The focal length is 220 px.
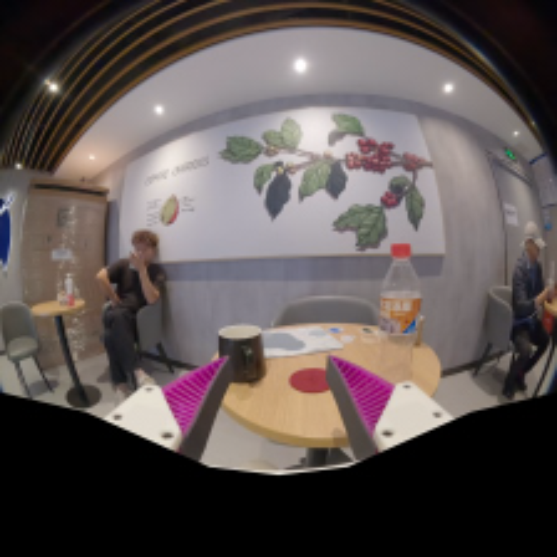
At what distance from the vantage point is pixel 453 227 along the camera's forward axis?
1.24 meters

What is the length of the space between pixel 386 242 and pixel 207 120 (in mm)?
1855

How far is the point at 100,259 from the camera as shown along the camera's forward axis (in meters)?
1.93

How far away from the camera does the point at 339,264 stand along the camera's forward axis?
1460 millimetres

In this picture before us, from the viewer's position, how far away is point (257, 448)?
3.195 ft

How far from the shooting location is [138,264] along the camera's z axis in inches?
55.54

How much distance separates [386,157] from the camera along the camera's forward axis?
126.0cm

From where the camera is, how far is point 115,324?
1.16 meters

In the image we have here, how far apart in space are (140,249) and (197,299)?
2.234 ft

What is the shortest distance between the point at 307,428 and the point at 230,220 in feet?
5.00

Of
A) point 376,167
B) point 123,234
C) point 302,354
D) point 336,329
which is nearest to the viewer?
point 302,354

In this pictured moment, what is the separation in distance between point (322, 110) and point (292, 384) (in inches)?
70.84

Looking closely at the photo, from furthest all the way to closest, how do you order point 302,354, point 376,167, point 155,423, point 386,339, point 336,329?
point 376,167
point 336,329
point 302,354
point 386,339
point 155,423

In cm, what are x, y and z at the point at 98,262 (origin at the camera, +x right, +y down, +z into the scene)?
(-213.7, -18.2, 189.1)

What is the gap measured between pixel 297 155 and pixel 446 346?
76.98 inches

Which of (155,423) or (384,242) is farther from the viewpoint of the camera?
(384,242)

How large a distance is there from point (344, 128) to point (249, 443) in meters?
2.24

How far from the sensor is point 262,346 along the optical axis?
0.42 metres

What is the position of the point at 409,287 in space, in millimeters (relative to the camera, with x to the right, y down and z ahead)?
(180, 13, 263)

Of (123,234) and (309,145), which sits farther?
(123,234)

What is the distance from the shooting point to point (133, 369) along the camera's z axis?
3.747ft

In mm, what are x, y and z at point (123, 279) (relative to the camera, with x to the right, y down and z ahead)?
(-1352, 18, 1535)

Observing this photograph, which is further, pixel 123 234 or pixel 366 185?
pixel 123 234
